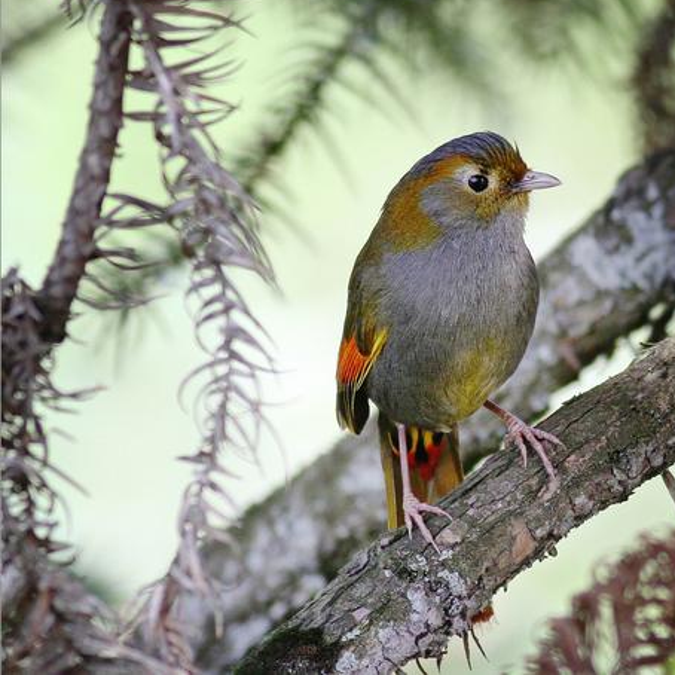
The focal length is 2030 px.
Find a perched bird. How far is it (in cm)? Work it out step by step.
Position in the image: (440, 317)
Edge pixels: (399, 525), (476, 133)
Size in the image = sqrt((476 - 399)**2 + (525 - 133)**2) = 399 px
True size ~ 10.5 cm
Distance = focal length * true size / size in the image = 2030 * 10.5 / 399 = 53.4 cm
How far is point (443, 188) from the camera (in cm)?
54.5
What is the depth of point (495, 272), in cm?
52.9
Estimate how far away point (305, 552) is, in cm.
57.7
